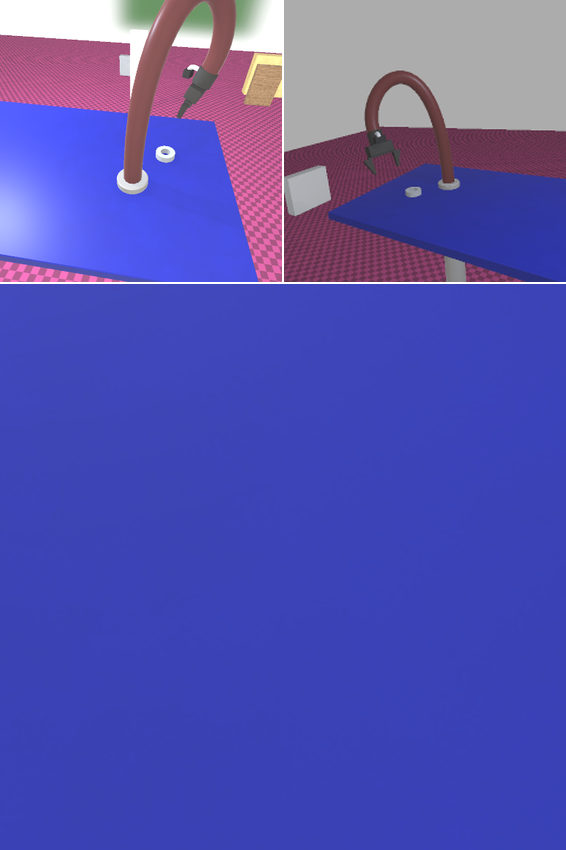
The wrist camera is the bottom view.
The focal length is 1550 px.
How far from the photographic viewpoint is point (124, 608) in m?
0.235

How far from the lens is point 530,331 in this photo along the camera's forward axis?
0.242 m

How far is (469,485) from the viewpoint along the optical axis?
0.238 meters

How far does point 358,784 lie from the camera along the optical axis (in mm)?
232
